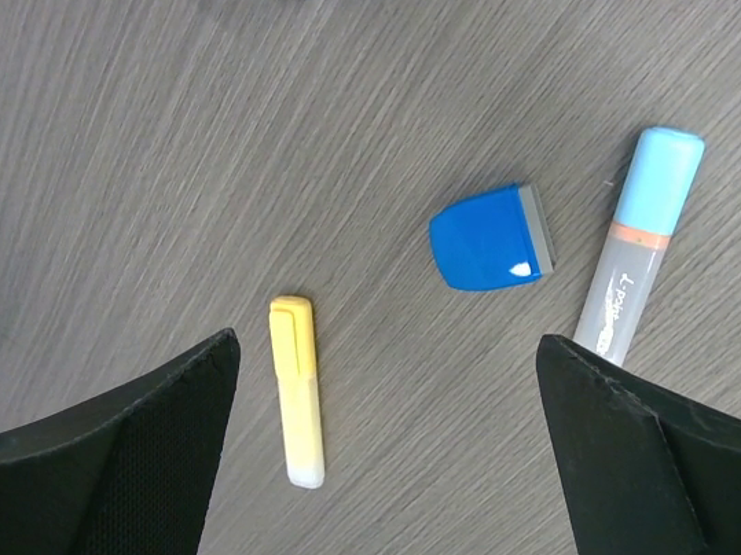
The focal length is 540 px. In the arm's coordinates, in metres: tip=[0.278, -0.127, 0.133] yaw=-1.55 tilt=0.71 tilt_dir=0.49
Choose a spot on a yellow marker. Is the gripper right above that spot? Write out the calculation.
Yellow marker: pixel (292, 335)
Going straight down, the gripper lands at: (476, 261)
Error right in the picture ≈ -0.100 m
Error up in the picture ≈ -0.051 m
Picture right, in the arm's axes = (cos(yaw), sin(yaw)) = (cos(-1.55), sin(-1.55)) = (0.021, -1.000)
Picture up, in the arm's axes = (-sin(yaw), cos(yaw)) = (1.000, 0.021)
Move = error right × picture right + error up × picture up = -0.100 × (0.021, -1.000) + (-0.051) × (1.000, 0.021) = (-0.053, 0.099) m
Target = tip + move = (0.278, -0.127) + (-0.053, 0.099) = (0.225, -0.028) m
Length of the move = √((-0.053)² + 0.099²) = 0.112 m
Lined up (within 0.02 m)? 0.112 ≥ 0.02, so no
